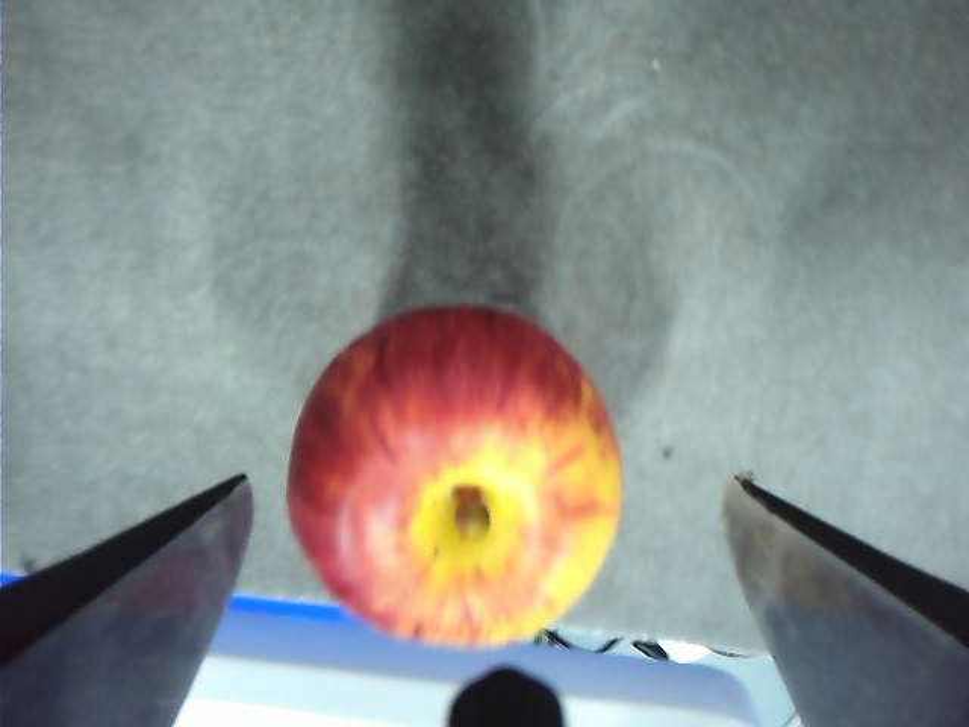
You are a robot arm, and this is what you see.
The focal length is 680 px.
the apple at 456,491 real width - 7.2 cm
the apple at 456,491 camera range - 14.0 cm
